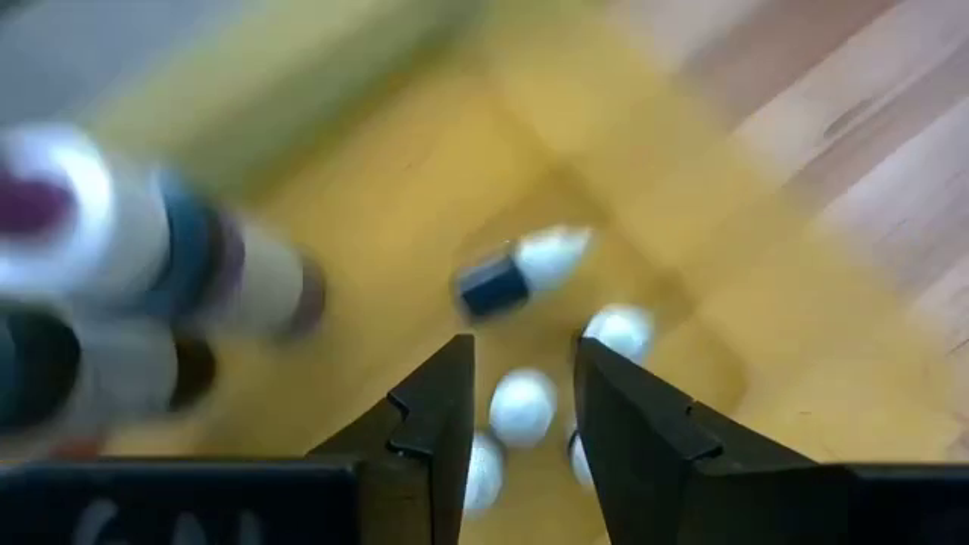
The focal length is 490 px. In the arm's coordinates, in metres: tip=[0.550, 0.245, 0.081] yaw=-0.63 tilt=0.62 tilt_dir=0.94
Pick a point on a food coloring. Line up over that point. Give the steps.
Food coloring: pixel (521, 406)
Where the gripper would land: (519, 379)
Offset right in the image ≈ 0.000 m
Offset up in the image ≈ -0.009 m
Image right, in the arm's axes = (cos(yaw), sin(yaw)) = (cos(-0.63), sin(-0.63)) = (0.808, -0.589)
Image up, in the arm's axes = (-sin(yaw), cos(yaw)) = (0.589, 0.808)
Move = offset right * image right + offset up * image up = 0.000 * (0.808, -0.589) + (-0.009) * (0.589, 0.808) = (-0.005, -0.007) m
New position = tip + move = (0.550, 0.245) + (-0.005, -0.007) = (0.545, 0.238) m
Distance to move = sqrt((-0.005)^2 + (-0.007)^2) = 0.009 m
Lined up before moving (within 0.02 m)? 0.009 < 0.02, so yes
